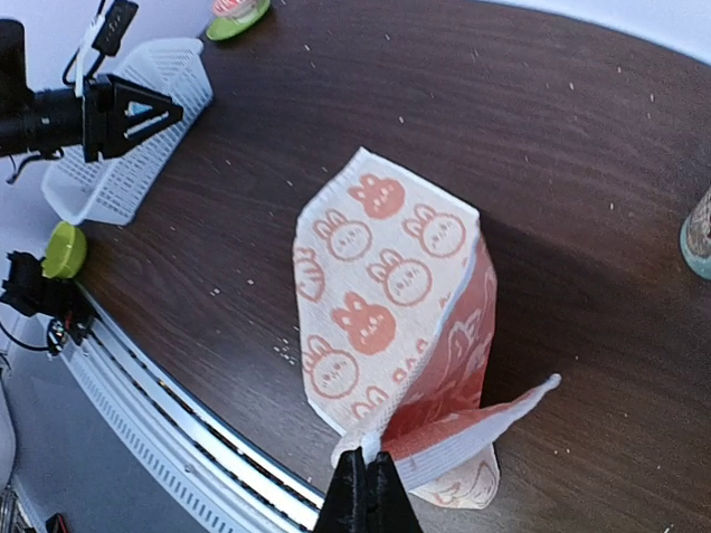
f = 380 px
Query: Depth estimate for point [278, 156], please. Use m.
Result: 0.484 m.
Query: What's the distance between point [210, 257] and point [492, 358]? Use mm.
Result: 355 mm.
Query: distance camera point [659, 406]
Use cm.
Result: 25.5 cm.
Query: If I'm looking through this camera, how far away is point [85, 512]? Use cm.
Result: 39.4 cm.
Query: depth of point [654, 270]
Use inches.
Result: 11.6 in.
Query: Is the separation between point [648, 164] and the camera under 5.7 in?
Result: No.
